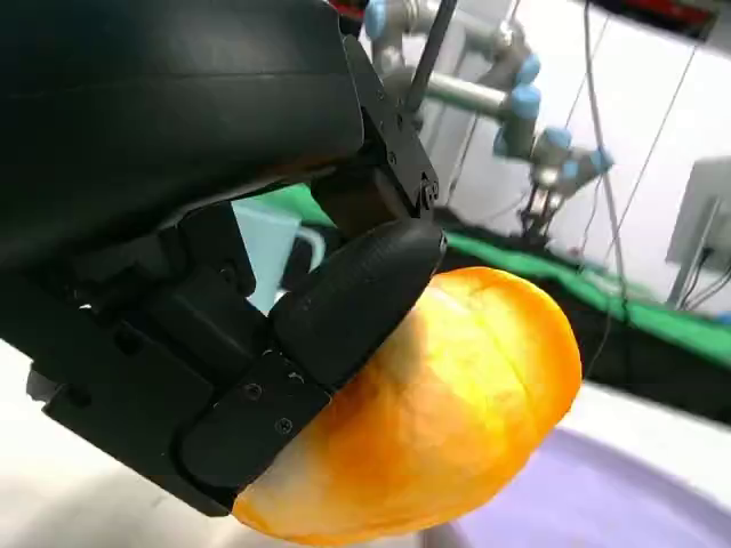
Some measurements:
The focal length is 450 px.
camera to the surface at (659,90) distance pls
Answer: 1.808 metres
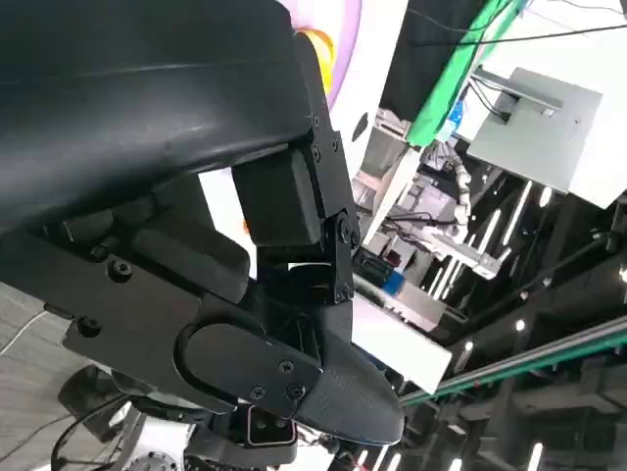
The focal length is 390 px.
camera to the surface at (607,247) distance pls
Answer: 3.533 metres
